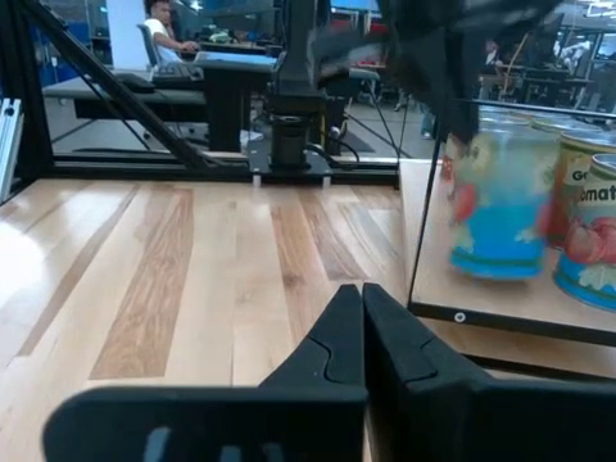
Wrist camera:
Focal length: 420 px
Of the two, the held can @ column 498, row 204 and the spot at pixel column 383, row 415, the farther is the held can @ column 498, row 204.
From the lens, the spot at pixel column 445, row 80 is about 28.3 centimeters away.
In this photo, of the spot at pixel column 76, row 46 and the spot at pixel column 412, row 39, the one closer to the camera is the spot at pixel column 412, row 39.
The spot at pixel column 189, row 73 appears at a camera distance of 107.9 centimeters.
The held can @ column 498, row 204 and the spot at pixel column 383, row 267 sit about 15.7 centimeters from each other.
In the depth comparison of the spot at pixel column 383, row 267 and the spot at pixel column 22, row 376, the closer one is the spot at pixel column 22, row 376.
